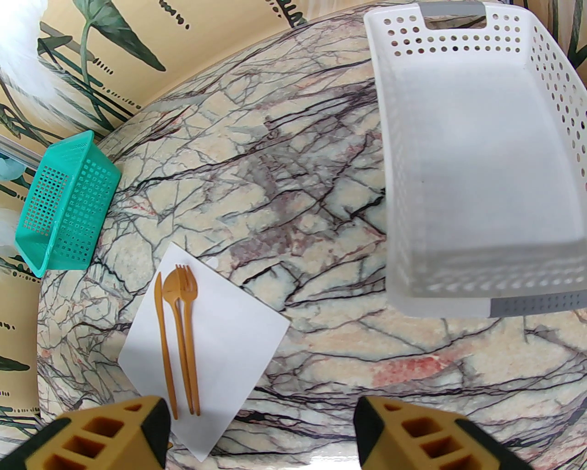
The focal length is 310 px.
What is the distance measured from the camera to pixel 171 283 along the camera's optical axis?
35.4cm

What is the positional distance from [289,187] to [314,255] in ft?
0.269

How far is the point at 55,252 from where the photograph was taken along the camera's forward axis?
407 millimetres

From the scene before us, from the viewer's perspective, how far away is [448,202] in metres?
0.230

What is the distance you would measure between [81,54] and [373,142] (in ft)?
1.820

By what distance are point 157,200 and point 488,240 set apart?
1.372ft

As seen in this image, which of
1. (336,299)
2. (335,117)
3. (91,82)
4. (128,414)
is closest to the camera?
(128,414)

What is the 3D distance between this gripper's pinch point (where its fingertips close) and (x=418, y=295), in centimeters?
17.8

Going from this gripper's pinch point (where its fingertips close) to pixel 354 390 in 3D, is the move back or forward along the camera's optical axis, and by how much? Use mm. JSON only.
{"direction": "forward", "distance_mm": 138}

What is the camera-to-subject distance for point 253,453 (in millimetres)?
249

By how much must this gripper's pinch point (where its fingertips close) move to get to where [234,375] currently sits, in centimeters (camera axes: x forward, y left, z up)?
(19.8, 3.3, -9.0)

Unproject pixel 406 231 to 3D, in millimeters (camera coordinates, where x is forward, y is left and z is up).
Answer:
(212, -105, 5)

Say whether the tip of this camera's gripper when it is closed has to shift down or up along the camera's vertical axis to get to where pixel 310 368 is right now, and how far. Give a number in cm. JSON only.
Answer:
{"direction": "down", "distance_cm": 6.7}

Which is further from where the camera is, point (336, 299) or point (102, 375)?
point (102, 375)

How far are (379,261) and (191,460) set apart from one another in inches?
11.94

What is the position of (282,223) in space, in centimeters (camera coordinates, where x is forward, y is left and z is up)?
(31.4, -1.8, 1.5)

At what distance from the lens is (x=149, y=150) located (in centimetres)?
49.1

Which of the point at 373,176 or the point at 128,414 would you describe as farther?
the point at 373,176

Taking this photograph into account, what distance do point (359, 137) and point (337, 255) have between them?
0.127 m

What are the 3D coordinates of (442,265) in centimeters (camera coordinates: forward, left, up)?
(21.9, -14.5, -2.3)

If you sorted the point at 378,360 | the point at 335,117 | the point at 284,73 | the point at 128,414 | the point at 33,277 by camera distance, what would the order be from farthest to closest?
the point at 33,277, the point at 284,73, the point at 335,117, the point at 378,360, the point at 128,414

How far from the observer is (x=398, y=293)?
16.1 centimetres

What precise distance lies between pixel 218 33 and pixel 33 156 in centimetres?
65.2

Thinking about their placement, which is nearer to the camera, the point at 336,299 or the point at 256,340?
the point at 336,299

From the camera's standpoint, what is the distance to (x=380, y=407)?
0.074 m

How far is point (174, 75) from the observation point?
1.739 ft

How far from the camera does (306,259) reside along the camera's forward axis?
0.947 feet
